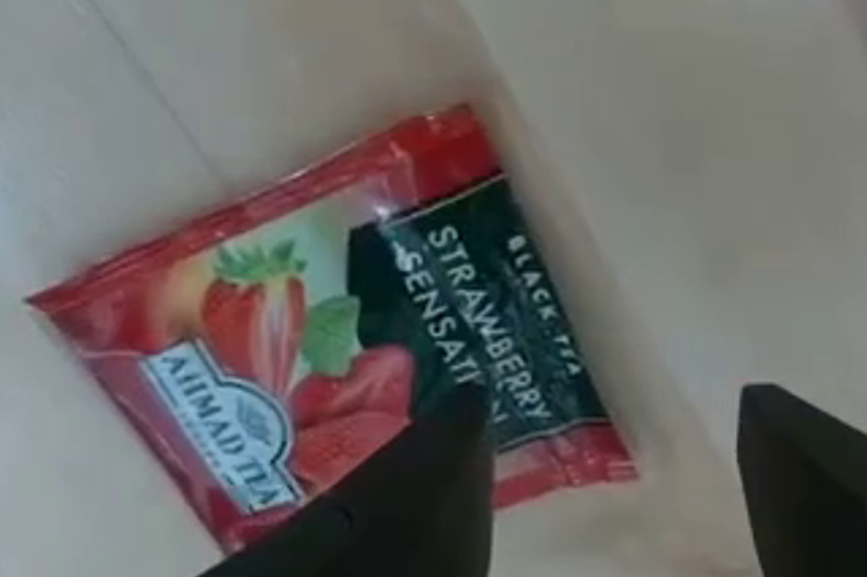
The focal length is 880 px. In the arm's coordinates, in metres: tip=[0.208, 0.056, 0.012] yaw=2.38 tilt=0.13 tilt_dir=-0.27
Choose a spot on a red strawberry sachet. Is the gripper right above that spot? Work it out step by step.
Red strawberry sachet: pixel (280, 334)
Going straight down, the gripper lands at: (624, 315)
Offset right in the picture ≈ -0.052 m
Offset up in the picture ≈ -0.004 m
Picture right, in the arm's axes = (cos(yaw), sin(yaw)) = (cos(2.38), sin(2.38)) = (-0.724, 0.690)
Picture up, in the arm's axes = (-sin(yaw), cos(yaw)) = (-0.690, -0.724)
Move = offset right × picture right + offset up × picture up = -0.052 × (-0.724, 0.690) + (-0.004) × (-0.690, -0.724) = (0.040, -0.033) m
New position = tip + move = (0.208, 0.056) + (0.040, -0.033) = (0.248, 0.023) m
Length of the move = √(0.040² + (-0.033)²) = 0.052 m
Lined up (within 0.02 m)? 0.052 ≥ 0.02, so no
